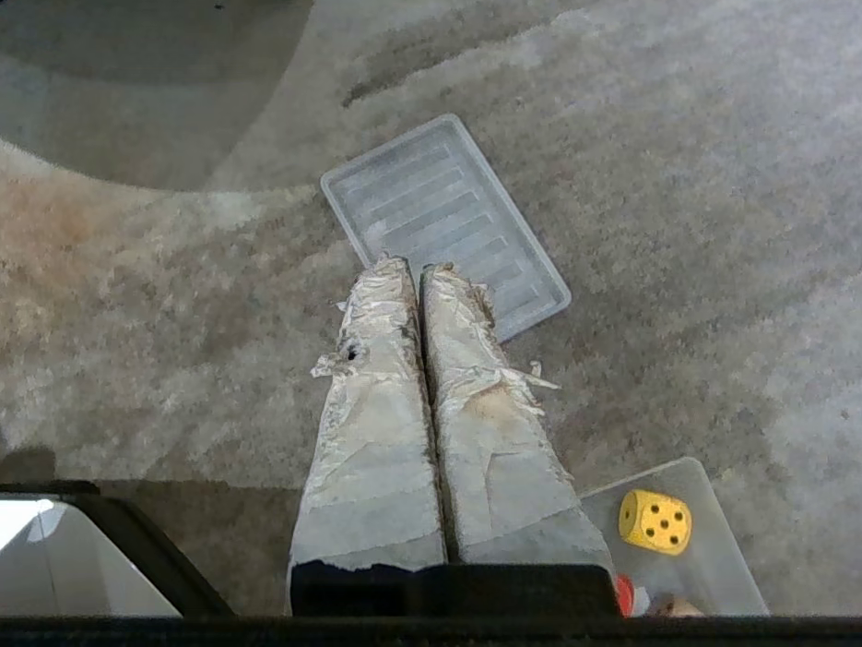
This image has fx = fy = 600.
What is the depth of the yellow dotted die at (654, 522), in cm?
55.7
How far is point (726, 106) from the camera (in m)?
0.71
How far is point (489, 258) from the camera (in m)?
0.68
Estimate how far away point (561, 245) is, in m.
0.68
